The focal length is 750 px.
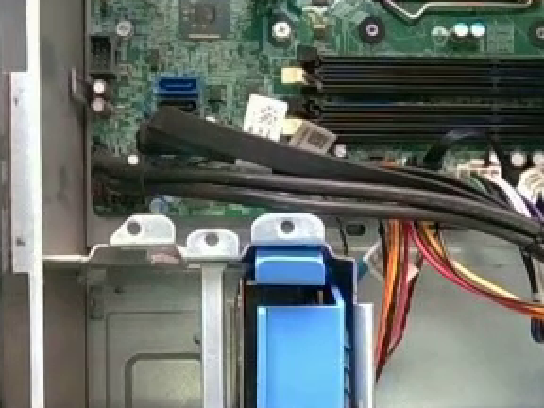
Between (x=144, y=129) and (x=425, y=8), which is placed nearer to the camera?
(x=144, y=129)

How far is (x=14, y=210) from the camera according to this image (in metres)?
0.168

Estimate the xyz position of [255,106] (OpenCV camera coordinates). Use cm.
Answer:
(-0.5, -3.2, 25.5)

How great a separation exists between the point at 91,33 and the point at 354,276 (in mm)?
190

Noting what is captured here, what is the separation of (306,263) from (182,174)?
9.8 centimetres

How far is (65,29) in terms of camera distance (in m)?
0.299

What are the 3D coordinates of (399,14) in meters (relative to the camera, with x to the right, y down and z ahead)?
(0.055, -0.081, 0.328)

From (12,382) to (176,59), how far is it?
0.193 meters

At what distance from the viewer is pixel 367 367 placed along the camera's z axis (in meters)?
0.186

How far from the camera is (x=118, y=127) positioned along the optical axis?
1.061 feet

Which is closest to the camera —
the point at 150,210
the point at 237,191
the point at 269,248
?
the point at 269,248

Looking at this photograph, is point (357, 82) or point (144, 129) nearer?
point (144, 129)

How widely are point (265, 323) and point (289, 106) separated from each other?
154 millimetres

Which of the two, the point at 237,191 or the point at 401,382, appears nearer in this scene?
the point at 237,191

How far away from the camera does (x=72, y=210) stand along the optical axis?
0.299 meters

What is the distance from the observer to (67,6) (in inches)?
11.95

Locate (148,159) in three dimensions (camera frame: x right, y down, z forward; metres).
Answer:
(-0.050, -0.018, 0.313)

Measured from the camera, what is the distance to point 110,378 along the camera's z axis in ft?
1.062

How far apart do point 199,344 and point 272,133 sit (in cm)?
11.7

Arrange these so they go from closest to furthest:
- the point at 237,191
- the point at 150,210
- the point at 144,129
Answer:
the point at 237,191 < the point at 144,129 < the point at 150,210

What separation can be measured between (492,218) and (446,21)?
111 millimetres

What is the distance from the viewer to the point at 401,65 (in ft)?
1.060

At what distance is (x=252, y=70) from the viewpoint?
32.7 centimetres
